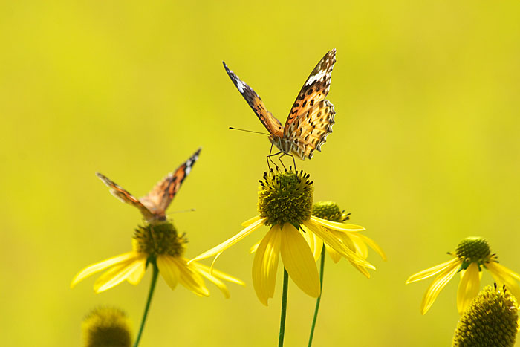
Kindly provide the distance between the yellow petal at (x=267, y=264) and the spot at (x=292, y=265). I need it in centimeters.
My estimate is 0.9 cm.

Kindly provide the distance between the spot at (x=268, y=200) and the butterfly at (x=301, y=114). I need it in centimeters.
My estimate is 4.2 cm.

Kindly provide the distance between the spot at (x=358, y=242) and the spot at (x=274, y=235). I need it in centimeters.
My estimate is 4.9 cm.

